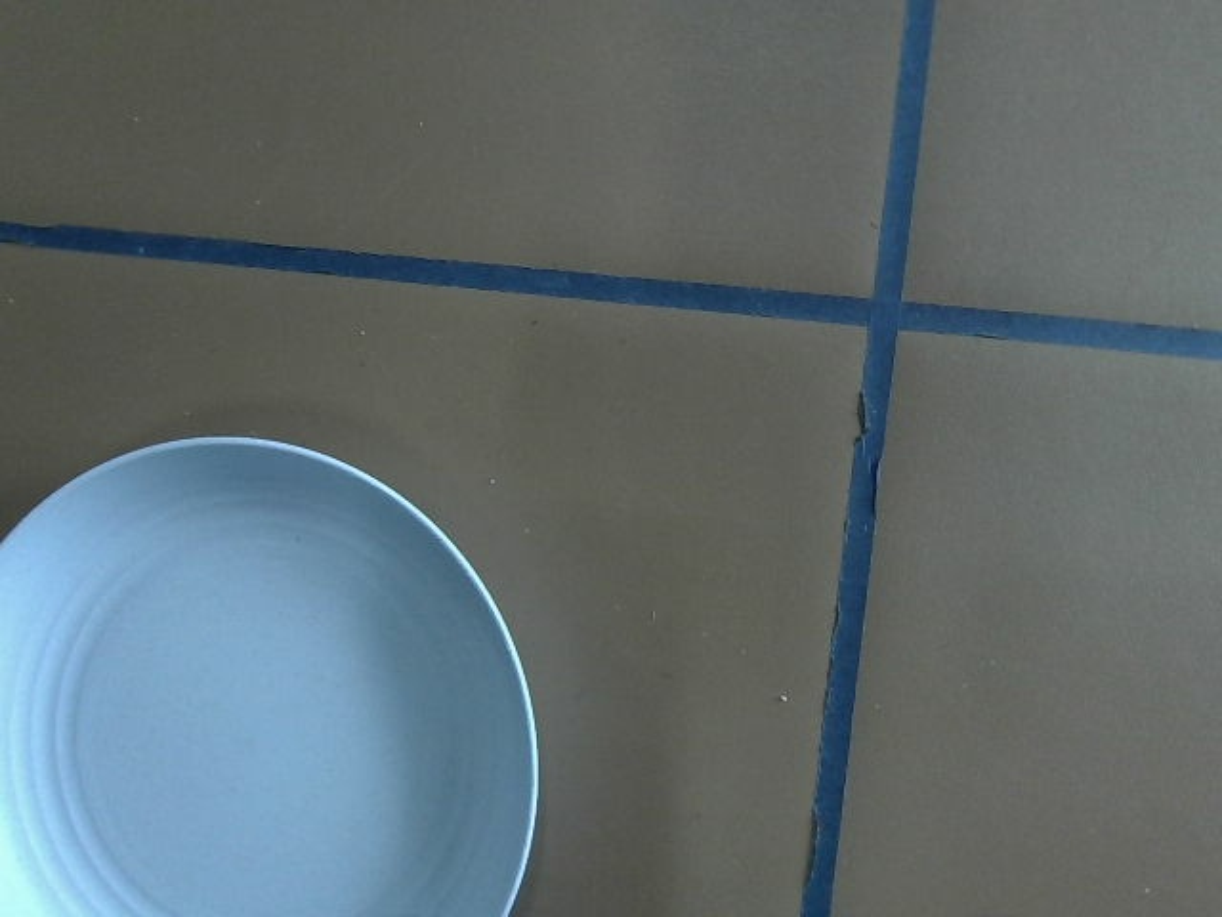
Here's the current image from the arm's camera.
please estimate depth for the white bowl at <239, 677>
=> 33.7 cm
